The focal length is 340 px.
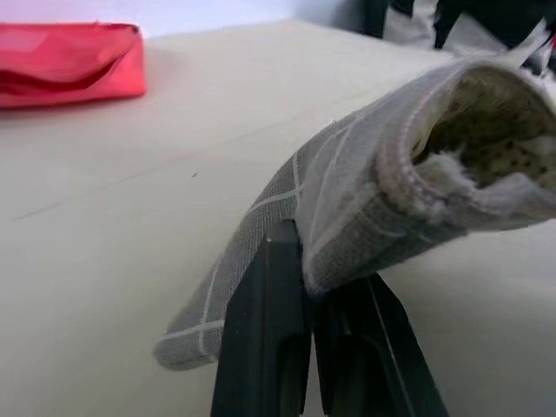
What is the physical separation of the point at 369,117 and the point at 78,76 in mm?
353

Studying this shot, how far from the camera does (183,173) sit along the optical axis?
0.272m

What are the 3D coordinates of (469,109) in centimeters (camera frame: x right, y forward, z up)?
(3.6, 6.5, 1.9)

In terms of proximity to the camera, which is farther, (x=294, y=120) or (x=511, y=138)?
(x=294, y=120)

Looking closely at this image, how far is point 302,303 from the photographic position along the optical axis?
6.1 cm

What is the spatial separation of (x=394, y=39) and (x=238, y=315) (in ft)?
3.174

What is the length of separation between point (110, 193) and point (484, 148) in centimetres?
24.3

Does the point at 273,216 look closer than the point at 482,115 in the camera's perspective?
No

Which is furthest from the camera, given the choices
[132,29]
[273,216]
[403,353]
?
[132,29]

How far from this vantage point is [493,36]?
2.606 feet

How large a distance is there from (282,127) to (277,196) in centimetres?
24.9

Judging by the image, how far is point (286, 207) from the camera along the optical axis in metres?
0.103

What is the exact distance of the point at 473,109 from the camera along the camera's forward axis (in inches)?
2.53

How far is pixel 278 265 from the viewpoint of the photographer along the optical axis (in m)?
0.066

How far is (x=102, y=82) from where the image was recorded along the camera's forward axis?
1.109ft

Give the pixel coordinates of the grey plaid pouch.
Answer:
[347,217]

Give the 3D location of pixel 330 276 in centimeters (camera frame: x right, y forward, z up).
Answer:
(1.0, 6.3, -1.2)

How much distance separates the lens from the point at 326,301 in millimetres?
64
